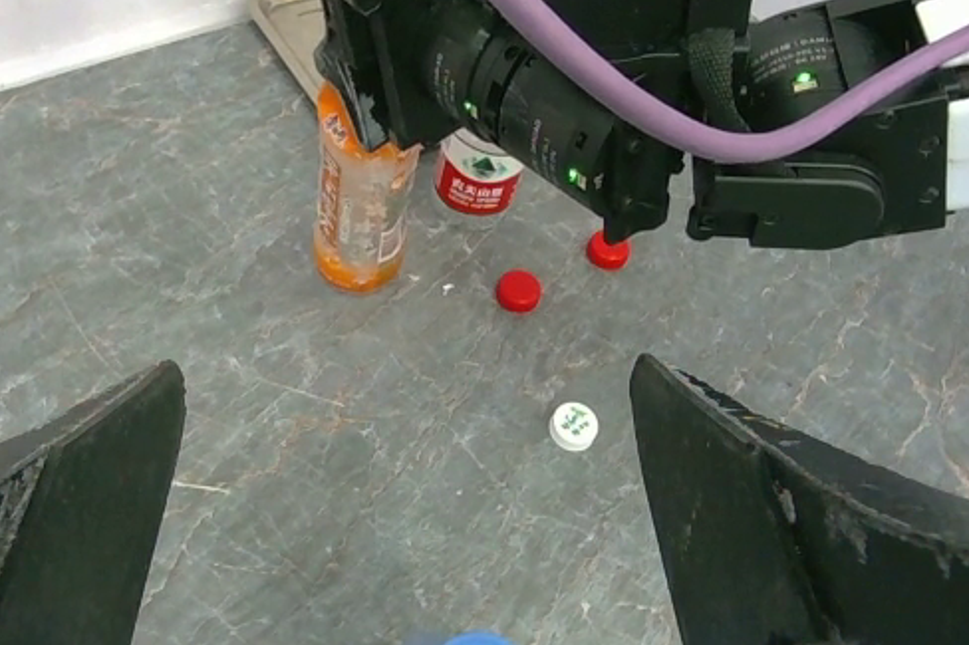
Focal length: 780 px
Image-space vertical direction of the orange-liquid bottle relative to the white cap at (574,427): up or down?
up

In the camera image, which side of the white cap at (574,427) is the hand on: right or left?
left

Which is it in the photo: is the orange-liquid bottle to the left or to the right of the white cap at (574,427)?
left

